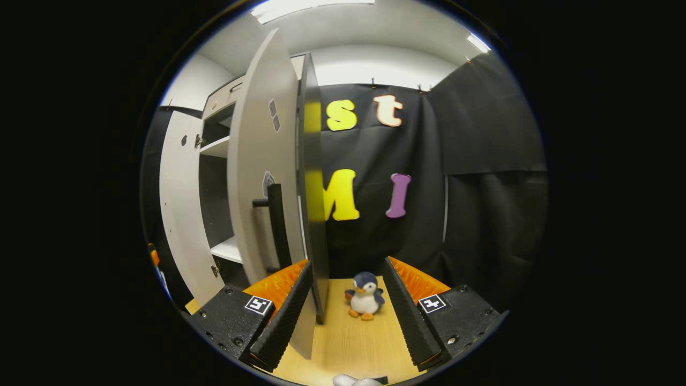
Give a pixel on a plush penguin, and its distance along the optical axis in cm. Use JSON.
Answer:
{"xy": [365, 296], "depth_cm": 51.4}

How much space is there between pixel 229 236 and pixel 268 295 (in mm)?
799

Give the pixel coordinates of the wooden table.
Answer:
(353, 338)

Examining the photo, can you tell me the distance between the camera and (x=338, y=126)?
818mm

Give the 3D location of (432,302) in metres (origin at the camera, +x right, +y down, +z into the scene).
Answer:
(0.050, 0.062, 0.063)

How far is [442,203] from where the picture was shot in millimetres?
870

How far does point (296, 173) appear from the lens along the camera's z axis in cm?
36.7

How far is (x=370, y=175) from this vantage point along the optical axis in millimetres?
870

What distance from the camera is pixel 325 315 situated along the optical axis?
0.53 m

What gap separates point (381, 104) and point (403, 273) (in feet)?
3.37

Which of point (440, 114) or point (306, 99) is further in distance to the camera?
point (440, 114)

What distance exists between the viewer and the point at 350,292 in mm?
599

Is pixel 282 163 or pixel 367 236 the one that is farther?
pixel 367 236

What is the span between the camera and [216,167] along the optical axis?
0.55 metres

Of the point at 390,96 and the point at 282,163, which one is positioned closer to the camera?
the point at 282,163

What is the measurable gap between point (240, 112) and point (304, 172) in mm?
258

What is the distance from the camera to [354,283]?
1.777 feet

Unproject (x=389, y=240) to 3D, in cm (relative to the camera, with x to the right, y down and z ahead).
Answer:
(28.2, 24.0, 95.1)

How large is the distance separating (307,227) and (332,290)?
554mm
